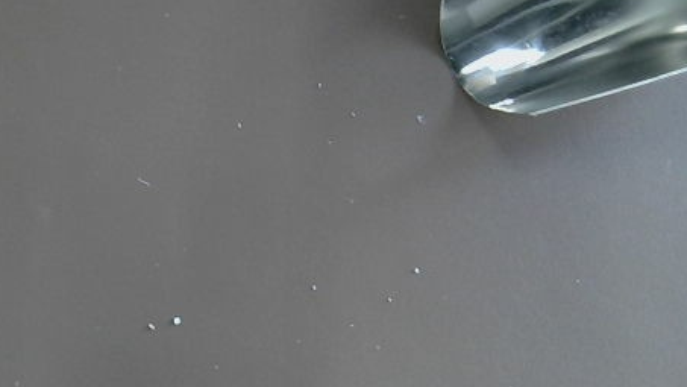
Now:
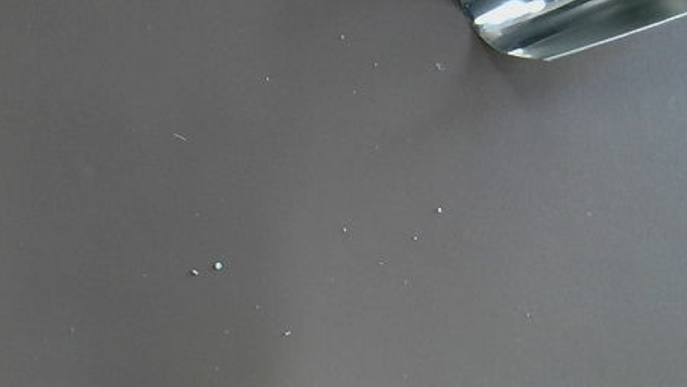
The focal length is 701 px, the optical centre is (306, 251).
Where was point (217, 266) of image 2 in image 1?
[176, 321]
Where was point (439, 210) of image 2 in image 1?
[415, 270]
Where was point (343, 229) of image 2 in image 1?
[312, 287]
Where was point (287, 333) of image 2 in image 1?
out of view
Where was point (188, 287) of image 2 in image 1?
[143, 342]
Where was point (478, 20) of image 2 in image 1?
[462, 71]
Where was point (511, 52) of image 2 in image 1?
[495, 105]
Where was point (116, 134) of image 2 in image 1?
[76, 175]
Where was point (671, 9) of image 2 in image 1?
[667, 66]
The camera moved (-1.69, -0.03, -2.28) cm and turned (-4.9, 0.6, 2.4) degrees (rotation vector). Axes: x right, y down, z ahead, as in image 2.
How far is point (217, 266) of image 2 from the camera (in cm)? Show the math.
Same point in image 1: (176, 321)
Lens distortion: small
Without the rotation = (176, 321) rotated by (4.9, -0.6, -2.4) degrees = (171, 266)
Shift in x = 171 - 217 = -46 px
Pixels from centre = 171 - 306 = -135 px
Depth = (focal length · move right - pixels from centre · move ahead) / shift = (701 · (-1.69) - (-135) · (-2.28)) / (-46) = (-1184.69 - 307.8) / (-46) = -1492.49 / (-46) = 32.4 cm
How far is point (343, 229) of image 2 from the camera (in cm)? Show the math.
Same point in image 1: (312, 287)
Lens distortion: small
Without the rotation = (312, 287) rotated by (4.9, -0.6, -2.4) degrees = (305, 227)
Shift in x = 305 - 343 = -38 px
Pixels from centre = 305 - 306 = -1 px
Depth = (focal length · move right - pixels from centre · move ahead) / shift = (701 · (-1.69) - (-1) · (-2.28)) / (-38) = (-1184.69 - 2.28) / (-38) = -1186.97 / (-38) = 31.2 cm
